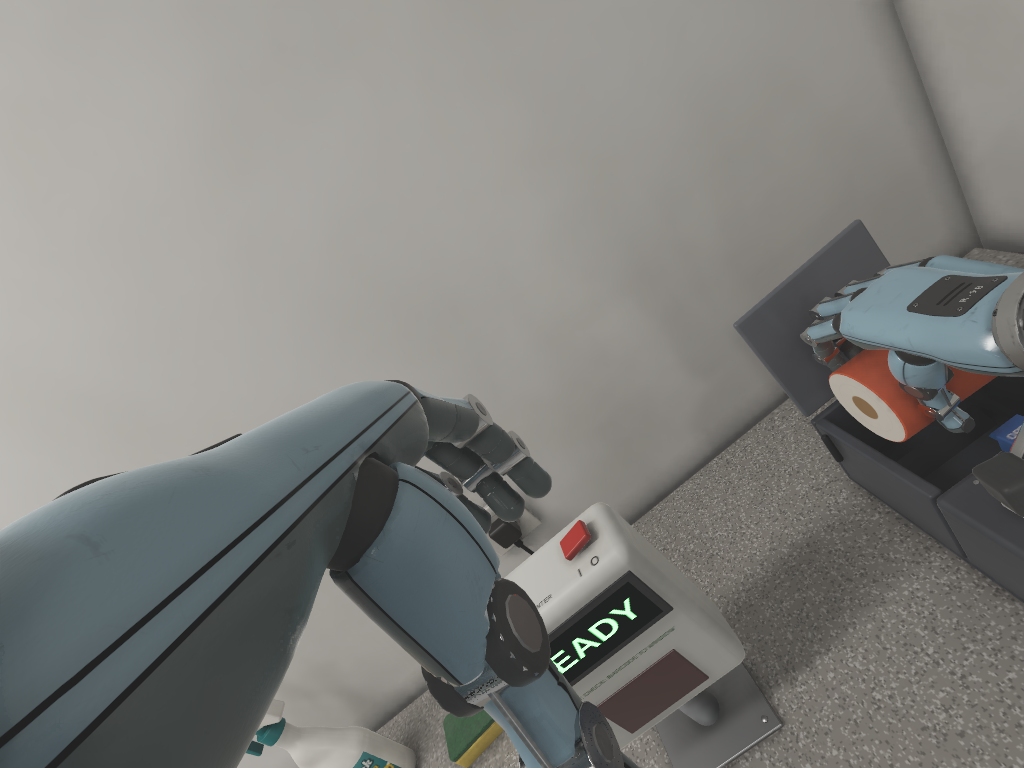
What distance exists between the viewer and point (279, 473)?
81 millimetres

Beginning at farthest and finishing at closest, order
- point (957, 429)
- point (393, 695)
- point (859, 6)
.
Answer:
point (393, 695), point (859, 6), point (957, 429)

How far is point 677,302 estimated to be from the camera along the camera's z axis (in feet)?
2.091

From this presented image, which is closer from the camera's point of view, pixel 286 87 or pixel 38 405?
pixel 286 87

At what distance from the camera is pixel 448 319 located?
1.950 feet

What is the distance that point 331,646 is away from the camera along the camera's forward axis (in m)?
0.767

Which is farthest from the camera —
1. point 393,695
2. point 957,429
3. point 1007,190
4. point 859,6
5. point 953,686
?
point 393,695

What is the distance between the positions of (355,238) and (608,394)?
37.6 centimetres

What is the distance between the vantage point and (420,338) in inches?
23.53

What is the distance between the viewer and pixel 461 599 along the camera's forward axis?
0.104 meters

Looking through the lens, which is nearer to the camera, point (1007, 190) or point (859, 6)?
point (859, 6)

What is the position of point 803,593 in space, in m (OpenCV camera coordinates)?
(0.314, 0.226, 0.530)

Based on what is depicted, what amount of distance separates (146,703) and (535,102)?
22.71 inches

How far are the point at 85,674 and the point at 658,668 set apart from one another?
18.17 inches

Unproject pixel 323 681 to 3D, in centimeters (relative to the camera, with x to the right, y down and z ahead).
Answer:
(-30.5, 48.1, 79.4)

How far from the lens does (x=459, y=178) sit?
53.5 centimetres

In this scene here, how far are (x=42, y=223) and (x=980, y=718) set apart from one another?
0.938 meters

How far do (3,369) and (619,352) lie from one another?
70.4 cm

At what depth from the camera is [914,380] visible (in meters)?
0.339

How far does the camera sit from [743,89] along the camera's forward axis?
1.801ft

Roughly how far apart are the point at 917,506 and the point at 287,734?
788 mm

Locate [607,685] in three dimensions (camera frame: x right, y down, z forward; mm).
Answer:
(81, 257, 419)

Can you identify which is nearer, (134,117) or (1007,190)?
(134,117)
